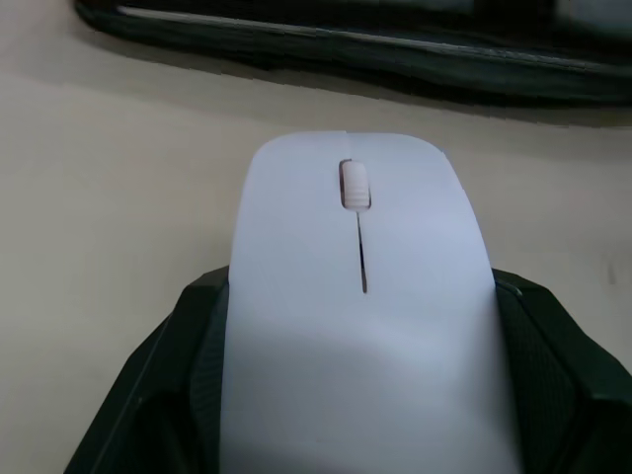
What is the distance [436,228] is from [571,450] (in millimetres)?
45

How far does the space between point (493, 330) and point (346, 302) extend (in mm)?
29

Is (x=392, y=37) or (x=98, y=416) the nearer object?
(x=98, y=416)

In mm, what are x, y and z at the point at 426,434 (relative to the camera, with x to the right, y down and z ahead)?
(18, 34, 65)

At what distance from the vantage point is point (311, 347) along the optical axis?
0.070m

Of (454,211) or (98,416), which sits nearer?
(98,416)

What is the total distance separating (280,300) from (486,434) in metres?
0.043

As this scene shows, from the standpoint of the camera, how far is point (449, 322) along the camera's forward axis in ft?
0.242

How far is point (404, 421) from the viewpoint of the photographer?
66 millimetres

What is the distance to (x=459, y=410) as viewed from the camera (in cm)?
6.8

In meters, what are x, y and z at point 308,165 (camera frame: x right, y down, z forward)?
(-0.002, -0.017, 0.096)

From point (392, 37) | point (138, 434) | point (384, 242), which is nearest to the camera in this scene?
point (138, 434)

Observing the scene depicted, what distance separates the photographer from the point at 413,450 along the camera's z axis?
6.4 centimetres

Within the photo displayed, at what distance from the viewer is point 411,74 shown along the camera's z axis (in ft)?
0.672

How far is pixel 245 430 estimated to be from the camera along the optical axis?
65mm

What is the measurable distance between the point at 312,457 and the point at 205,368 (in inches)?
0.90

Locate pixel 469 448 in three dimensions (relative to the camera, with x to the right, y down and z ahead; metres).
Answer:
(0.026, 0.036, 0.065)

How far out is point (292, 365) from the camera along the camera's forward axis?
0.226ft

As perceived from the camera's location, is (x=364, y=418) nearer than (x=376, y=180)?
Yes

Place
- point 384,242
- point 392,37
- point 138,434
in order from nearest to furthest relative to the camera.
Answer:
point 138,434 → point 384,242 → point 392,37

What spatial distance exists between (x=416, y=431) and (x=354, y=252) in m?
0.034

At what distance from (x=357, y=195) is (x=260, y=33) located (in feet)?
0.485

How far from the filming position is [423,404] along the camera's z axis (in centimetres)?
6.7
